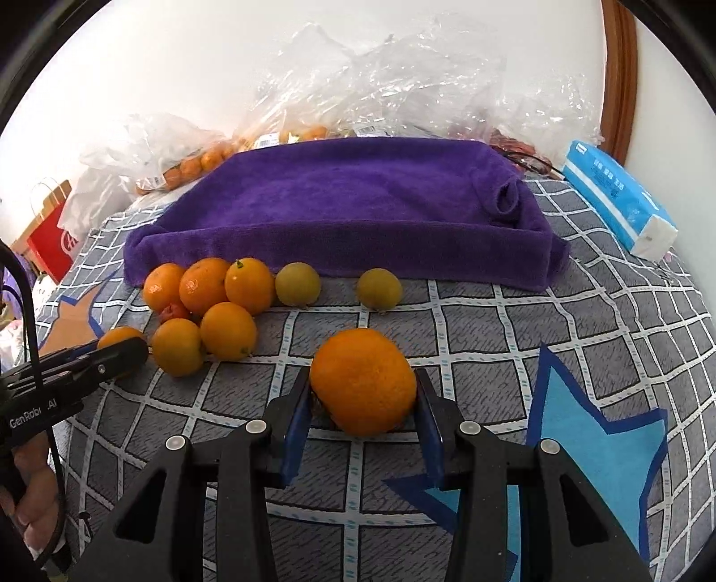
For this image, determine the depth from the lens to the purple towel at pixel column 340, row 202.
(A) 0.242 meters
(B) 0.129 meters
(A) 0.242 meters
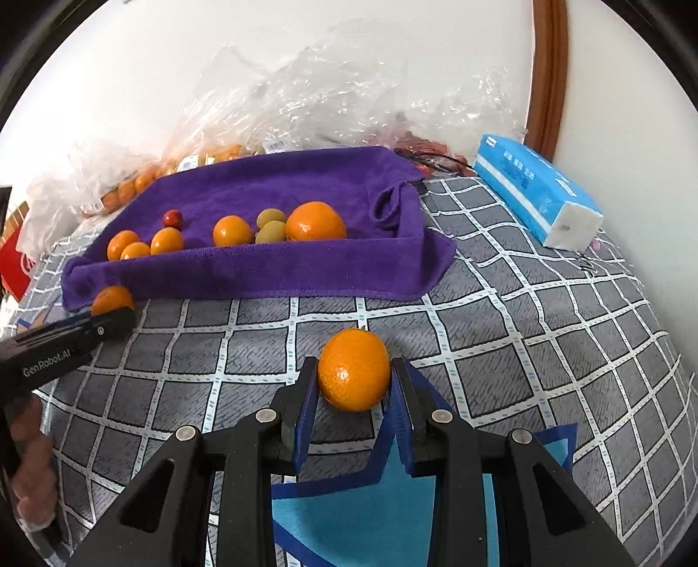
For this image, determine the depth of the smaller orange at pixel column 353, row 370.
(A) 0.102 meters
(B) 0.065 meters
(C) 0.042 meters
(A) 0.102 meters
